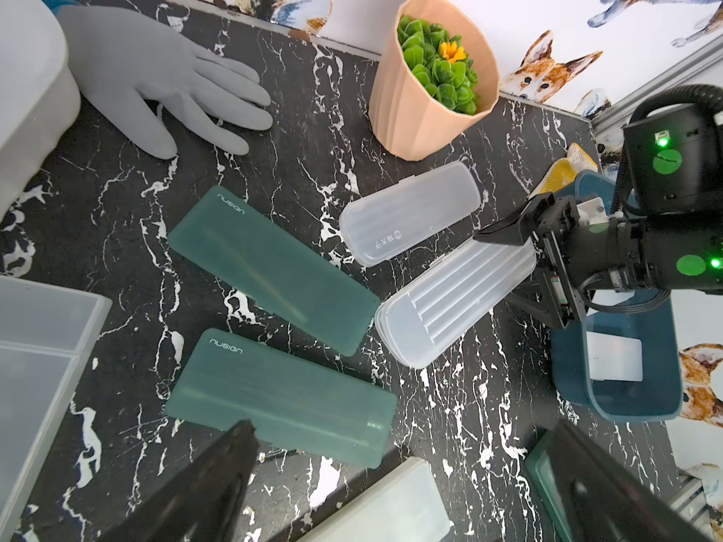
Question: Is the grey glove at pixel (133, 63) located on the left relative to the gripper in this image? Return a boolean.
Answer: True

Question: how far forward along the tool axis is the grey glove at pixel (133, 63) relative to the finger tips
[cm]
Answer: 25.8 centimeters.

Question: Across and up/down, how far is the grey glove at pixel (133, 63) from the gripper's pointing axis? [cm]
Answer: Left: 24.5 centimeters; up: 11.7 centimeters.

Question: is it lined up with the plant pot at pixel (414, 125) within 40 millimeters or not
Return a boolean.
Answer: False

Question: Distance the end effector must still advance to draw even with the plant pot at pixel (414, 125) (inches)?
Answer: 12.1 inches.

